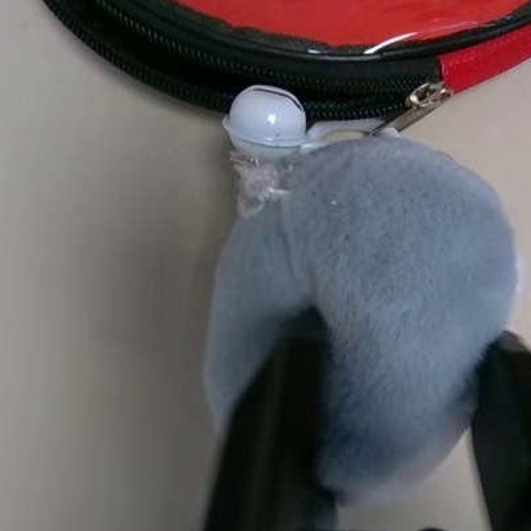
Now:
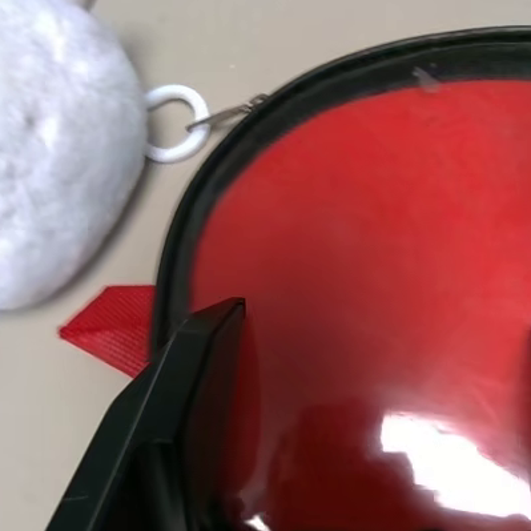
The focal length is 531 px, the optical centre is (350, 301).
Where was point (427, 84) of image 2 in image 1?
out of view
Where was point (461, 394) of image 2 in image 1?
out of view
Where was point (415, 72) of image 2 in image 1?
out of view
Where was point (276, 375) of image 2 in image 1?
out of view
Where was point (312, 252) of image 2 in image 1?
out of view
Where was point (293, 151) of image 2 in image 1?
out of view
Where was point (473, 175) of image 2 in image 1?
out of view
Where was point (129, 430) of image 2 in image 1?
on the gripper
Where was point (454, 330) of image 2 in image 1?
out of view
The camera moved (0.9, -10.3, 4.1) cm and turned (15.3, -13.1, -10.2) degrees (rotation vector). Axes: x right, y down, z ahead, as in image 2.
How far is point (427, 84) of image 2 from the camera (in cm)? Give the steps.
In image 1: out of view, so can't triangulate
Depth by eye ~ 17.7 cm
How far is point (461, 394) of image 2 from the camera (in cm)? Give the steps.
In image 1: out of view, so can't triangulate
Depth by eye ~ 13.8 cm
